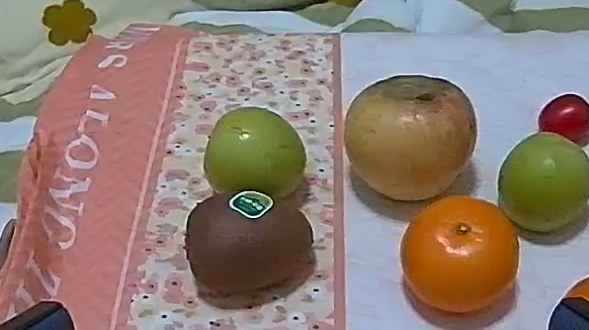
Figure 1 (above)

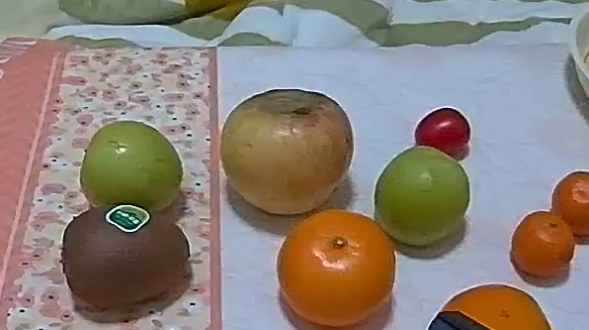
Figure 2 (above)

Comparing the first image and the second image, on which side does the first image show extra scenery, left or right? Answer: left
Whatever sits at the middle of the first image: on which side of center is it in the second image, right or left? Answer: left
